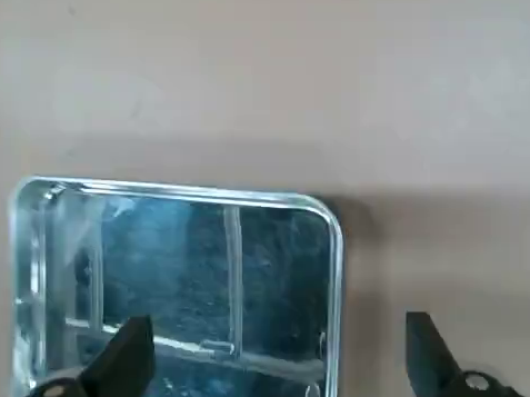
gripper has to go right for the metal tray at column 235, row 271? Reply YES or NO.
NO.
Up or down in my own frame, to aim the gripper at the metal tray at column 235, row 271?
Down.
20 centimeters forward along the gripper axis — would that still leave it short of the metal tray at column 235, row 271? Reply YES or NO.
NO.
